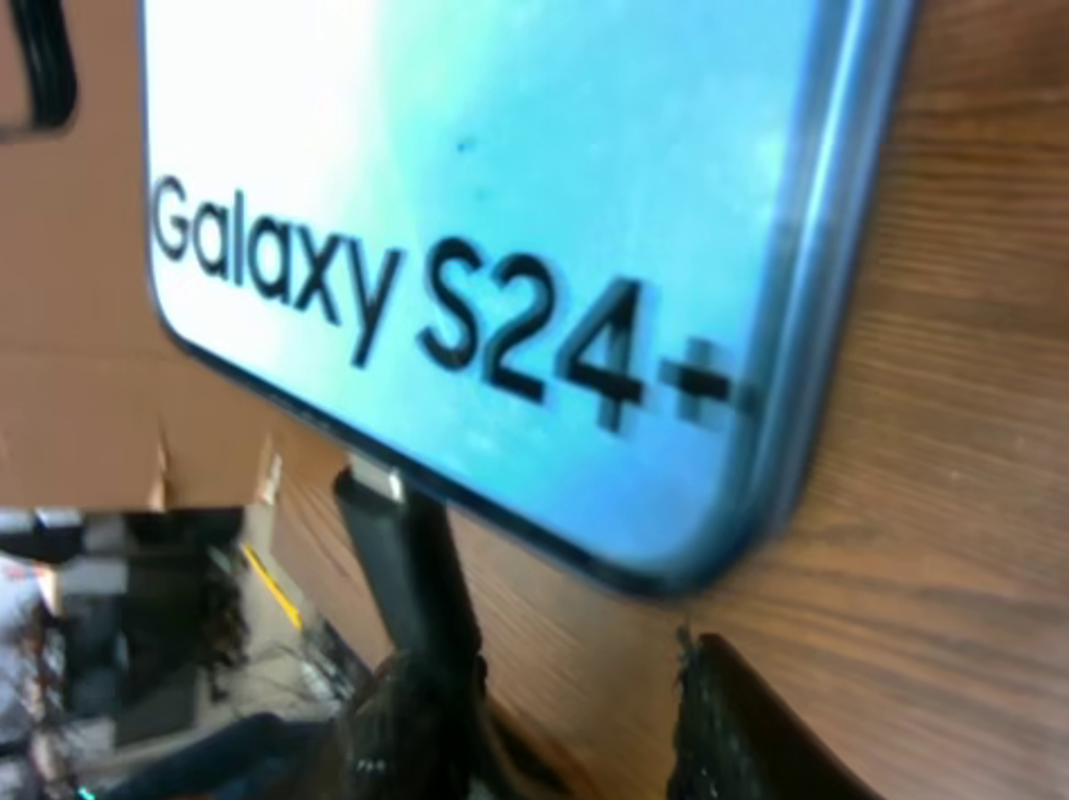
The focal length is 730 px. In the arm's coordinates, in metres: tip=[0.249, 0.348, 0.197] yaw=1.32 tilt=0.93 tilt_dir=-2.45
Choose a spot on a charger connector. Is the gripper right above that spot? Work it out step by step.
Charger connector: at (386, 508)
Where the gripper would land: (1059, 539)
Gap right in the image ≈ 0.009 m, ignoring height (the point only appears left of the landing spot because of the viewpoint)
Gap up in the image ≈ 0.024 m
Image right, in the arm's axes = (cos(yaw), sin(yaw)) = (cos(1.32), sin(1.32)) = (0.248, 0.969)
Image up, in the arm's axes = (-sin(yaw), cos(yaw)) = (-0.969, 0.248)
Move = gap right × image right + gap up × image up = 0.009 × (0.248, 0.969) + 0.024 × (-0.969, 0.248) = (-0.021, 0.015) m
Goal = tip + move = (0.249, 0.348) + (-0.021, 0.015) = (0.228, 0.363) m
Distance to move = √((-0.021)² + 0.015²) = 0.026 m
Lined up (within 0.02 m)? 0.026 ≥ 0.02, so no
